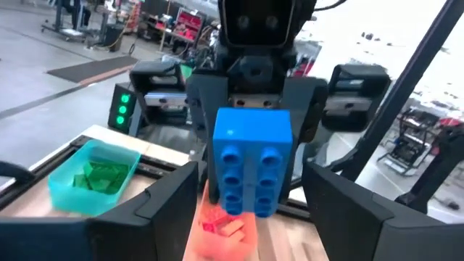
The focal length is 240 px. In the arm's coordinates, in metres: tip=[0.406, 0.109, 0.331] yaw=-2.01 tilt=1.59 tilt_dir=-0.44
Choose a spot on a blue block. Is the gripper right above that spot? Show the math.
Blue block: at (251, 161)
Spot straight below the gripper: (255, 173)
Offset right in the picture ≈ -0.005 m
Offset up in the picture ≈ -0.003 m
Picture right, in the arm's axes = (cos(yaw), sin(yaw)) = (cos(-2.01), sin(-2.01)) = (-0.425, -0.905)
Picture up, in the arm's axes = (-sin(yaw), cos(yaw)) = (0.905, -0.425)
Move = offset right · picture right + offset up · picture up = -0.005 · (-0.425, -0.905) + (-0.003) · (0.905, -0.425) = (-0.001, 0.006) m
Target = tip + move = (0.406, 0.109) + (-0.001, 0.006) = (0.405, 0.115) m
Length of the move = √((-0.001)² + 0.006²) = 0.006 m
Lined up (within 0.02 m)? 0.006 < 0.02, so yes
